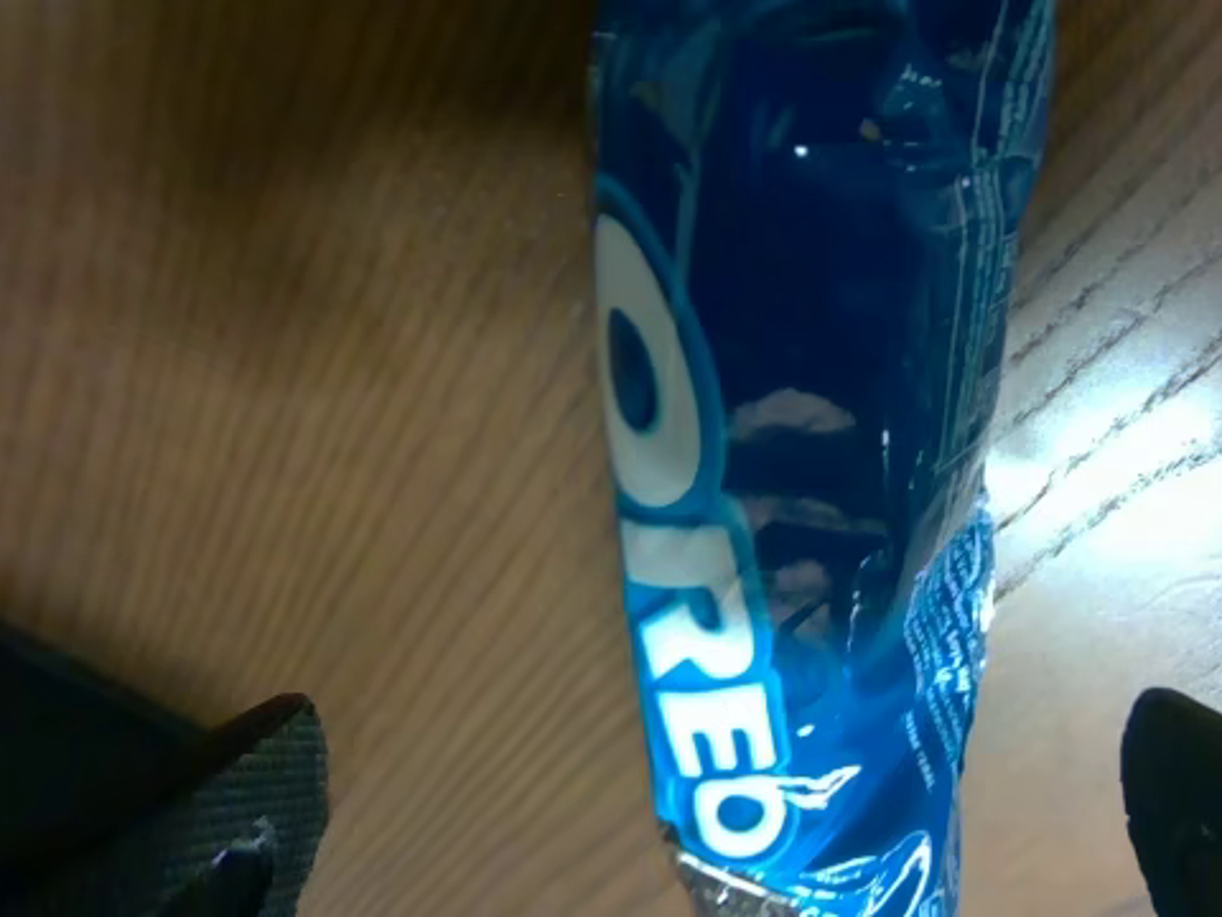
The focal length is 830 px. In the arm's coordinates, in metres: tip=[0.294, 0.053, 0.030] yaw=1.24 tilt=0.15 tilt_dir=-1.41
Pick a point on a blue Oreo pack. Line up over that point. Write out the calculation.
Blue Oreo pack: at (818, 128)
Going straight down, the gripper lands at: (717, 724)
Error right in the image ~ 0.007 m
Error up in the image ~ 0.068 m
Image right, in the arm's axes = (cos(yaw), sin(yaw)) = (cos(1.24), sin(1.24)) = (0.325, 0.946)
Image up, in the arm's axes = (-sin(yaw), cos(yaw)) = (-0.946, 0.325)
Move = error right * image right + error up * image up = 0.007 * (0.325, 0.946) + 0.068 * (-0.946, 0.325) = (-0.062, 0.029) m
Target = tip + move = (0.294, 0.053) + (-0.062, 0.029) = (0.232, 0.082) m
Length of the move = sqrt((-0.062)**2 + 0.029**2) = 0.068 m
Lined up to begin with (within 0.02 m)? 0.068 >= 0.02, so no
